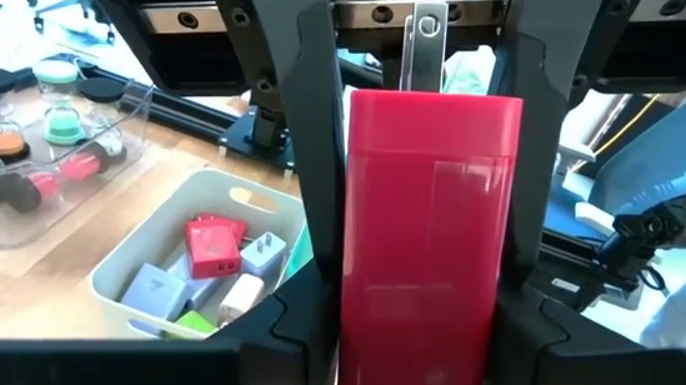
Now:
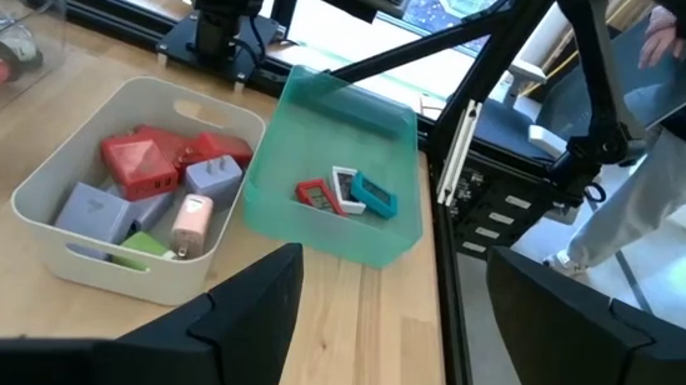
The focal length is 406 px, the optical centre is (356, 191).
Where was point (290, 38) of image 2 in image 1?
hidden
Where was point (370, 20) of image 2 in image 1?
hidden
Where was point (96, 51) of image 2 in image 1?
[169, 145]
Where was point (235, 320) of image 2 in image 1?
on the gripper
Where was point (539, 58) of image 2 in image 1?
[584, 136]
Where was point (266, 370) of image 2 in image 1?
on the gripper
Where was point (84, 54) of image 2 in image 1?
[158, 148]
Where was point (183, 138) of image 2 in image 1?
[238, 222]
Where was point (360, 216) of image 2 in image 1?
hidden
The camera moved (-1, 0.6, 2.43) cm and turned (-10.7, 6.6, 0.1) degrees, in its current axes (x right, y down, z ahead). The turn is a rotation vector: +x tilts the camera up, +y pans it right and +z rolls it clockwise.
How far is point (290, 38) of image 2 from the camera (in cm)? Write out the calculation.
Match in image 1: hidden, so can't triangulate
Depth ≈ 73.1 cm
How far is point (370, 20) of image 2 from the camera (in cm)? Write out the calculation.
Match in image 1: hidden, so can't triangulate
Depth ≈ 89.4 cm
